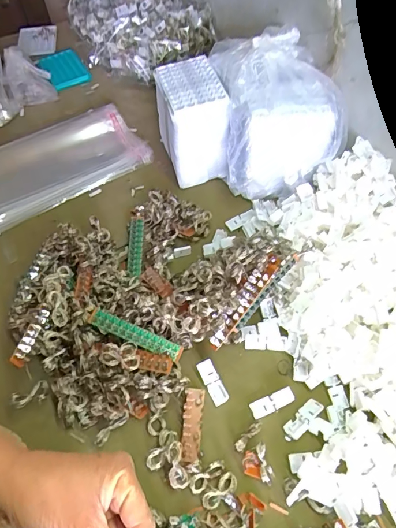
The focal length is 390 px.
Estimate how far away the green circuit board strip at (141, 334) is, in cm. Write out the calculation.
Endpoints: (90, 316), (180, 356)
True span ≈ 12.8 cm
Span in the image = sqrt((180 - 90)^2 + (356 - 316)^2) = 98 px
Distance from the camera = focal length * true span / span in the image = 390 * 12.8 / 98 = 50.9 cm
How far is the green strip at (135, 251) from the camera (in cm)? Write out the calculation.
Endpoints: (137, 217), (133, 277)
True span ≈ 9.3 cm
Span in the image = sqrt((137 - 133)^2 + (277 - 217)^2) = 60 px
Distance from the camera = focal length * true span / span in the image = 390 * 9.3 / 60 = 60.5 cm
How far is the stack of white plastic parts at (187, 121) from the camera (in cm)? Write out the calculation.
Endpoints: (181, 61), (210, 180)
True span ≈ 20.4 cm
Span in the image = sqrt((210 - 181)^2 + (180 - 61)^2) = 122 px
Distance from the camera = focal length * true span / span in the image = 390 * 20.4 / 122 = 65.2 cm
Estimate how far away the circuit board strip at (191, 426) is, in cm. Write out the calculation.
Endpoints: (194, 388), (188, 463)
True span ≈ 9.0 cm
Span in the image = sqrt((194 - 188)^2 + (463 - 388)^2) = 75 px
Distance from the camera = focal length * true span / span in the image = 390 * 9.0 / 75 = 46.8 cm
